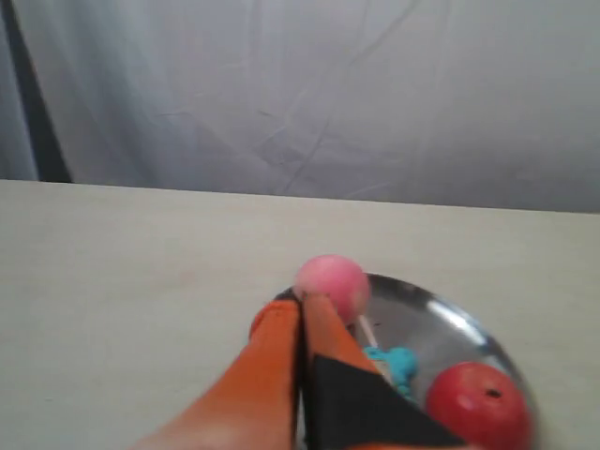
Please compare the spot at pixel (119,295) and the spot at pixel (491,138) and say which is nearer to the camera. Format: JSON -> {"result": "spot at pixel (119,295)"}
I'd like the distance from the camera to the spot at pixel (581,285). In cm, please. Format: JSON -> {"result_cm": 62.3}
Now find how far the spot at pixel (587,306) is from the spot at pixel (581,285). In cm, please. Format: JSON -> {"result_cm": 4.5}
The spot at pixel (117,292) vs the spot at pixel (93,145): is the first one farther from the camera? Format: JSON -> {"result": false}
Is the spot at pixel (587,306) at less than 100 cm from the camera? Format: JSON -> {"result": true}
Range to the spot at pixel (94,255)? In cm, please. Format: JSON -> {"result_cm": 54.6}
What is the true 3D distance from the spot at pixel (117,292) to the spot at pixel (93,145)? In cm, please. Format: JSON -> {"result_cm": 41.7}
